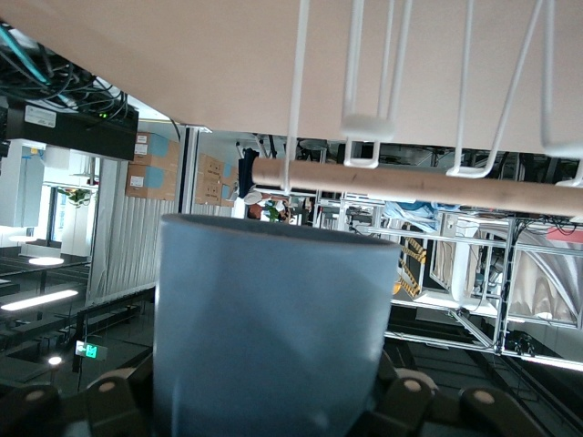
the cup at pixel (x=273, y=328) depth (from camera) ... 100 millimeters
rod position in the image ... (x=419, y=186)
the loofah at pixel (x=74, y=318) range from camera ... no loofah in this image
